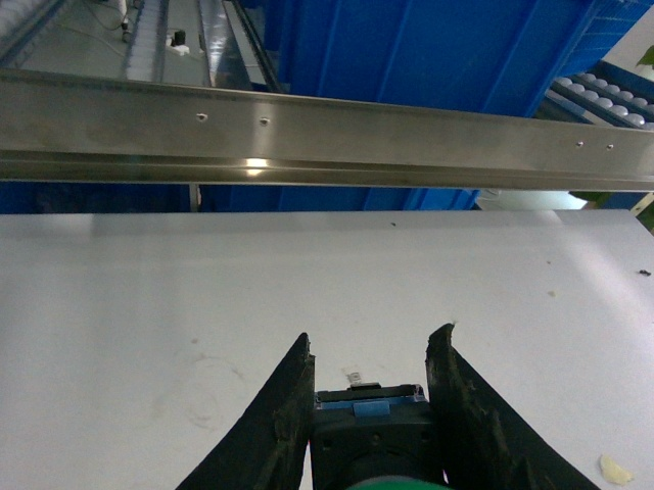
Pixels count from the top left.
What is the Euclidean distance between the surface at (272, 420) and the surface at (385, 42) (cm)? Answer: Around 39.7cm, point to point.
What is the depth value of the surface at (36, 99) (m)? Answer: 0.318m, roughly.
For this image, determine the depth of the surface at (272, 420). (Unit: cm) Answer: Maybe 7.1cm.
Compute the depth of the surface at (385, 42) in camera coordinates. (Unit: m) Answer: I'd estimate 0.389m.
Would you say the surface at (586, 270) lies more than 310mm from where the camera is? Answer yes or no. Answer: yes
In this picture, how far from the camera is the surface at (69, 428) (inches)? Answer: Roughly 12.5in from the viewpoint.
